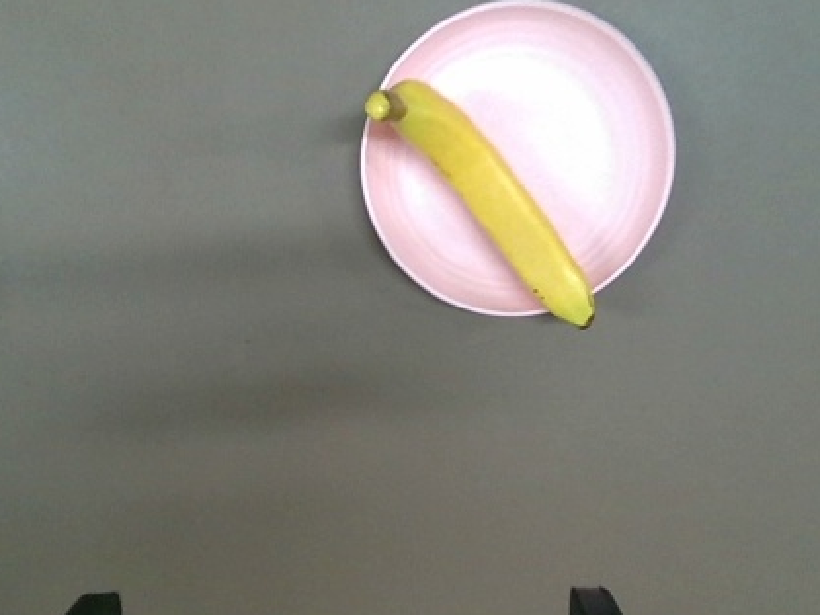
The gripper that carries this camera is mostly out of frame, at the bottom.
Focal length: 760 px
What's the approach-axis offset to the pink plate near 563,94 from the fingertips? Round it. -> 34 centimeters
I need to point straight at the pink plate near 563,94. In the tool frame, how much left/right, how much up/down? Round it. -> right 12 centimeters, up 17 centimeters
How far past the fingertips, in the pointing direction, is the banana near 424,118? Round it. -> 31 centimeters
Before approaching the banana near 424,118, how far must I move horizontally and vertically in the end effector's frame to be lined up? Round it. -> right 3 centimeters, up 15 centimeters
